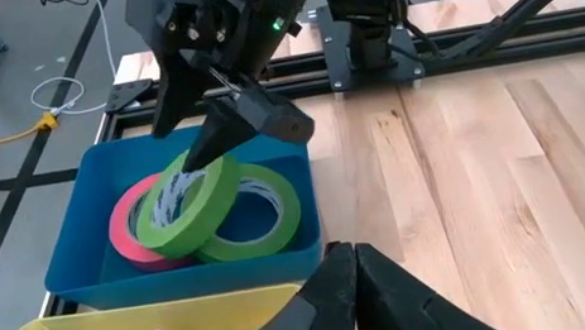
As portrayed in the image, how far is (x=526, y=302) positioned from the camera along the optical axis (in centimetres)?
34.4

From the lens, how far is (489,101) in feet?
1.672

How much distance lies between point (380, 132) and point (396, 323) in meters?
0.459

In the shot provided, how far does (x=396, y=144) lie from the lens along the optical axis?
490mm

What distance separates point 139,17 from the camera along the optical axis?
0.272 m

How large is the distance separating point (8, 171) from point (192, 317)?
195.3 cm

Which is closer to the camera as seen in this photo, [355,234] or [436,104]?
[355,234]

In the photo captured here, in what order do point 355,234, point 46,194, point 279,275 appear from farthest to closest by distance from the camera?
point 46,194, point 355,234, point 279,275

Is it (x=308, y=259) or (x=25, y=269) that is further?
(x=25, y=269)

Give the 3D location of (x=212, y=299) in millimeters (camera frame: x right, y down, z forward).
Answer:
(-64, 109, 331)

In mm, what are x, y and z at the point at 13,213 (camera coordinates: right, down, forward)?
(-1140, 199, 1728)

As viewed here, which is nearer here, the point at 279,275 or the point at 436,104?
the point at 279,275

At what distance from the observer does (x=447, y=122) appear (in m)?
0.499

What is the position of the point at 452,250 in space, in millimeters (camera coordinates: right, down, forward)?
(158, 85, 389)

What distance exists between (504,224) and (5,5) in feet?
11.713

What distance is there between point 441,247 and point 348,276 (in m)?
0.347

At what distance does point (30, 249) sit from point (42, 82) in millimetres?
1103

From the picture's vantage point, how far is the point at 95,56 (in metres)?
2.397

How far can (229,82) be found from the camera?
0.952 ft

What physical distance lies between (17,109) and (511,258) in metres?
2.460

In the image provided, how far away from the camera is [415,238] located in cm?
40.5

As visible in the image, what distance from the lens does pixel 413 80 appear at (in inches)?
20.93

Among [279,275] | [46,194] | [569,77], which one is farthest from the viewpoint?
[46,194]
